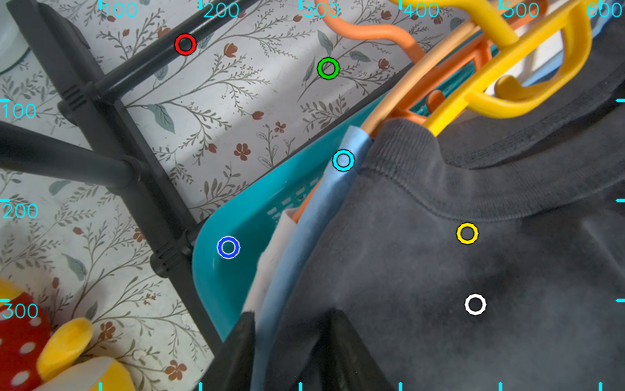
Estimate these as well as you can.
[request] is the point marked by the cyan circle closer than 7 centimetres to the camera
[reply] Nope
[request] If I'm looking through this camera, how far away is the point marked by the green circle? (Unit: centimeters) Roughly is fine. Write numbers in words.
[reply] Twenty-three centimetres
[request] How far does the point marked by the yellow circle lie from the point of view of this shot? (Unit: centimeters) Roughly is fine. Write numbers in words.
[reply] Ten centimetres
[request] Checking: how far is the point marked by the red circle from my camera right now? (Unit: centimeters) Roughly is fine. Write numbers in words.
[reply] Twenty-one centimetres
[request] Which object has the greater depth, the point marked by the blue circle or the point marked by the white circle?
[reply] The point marked by the blue circle
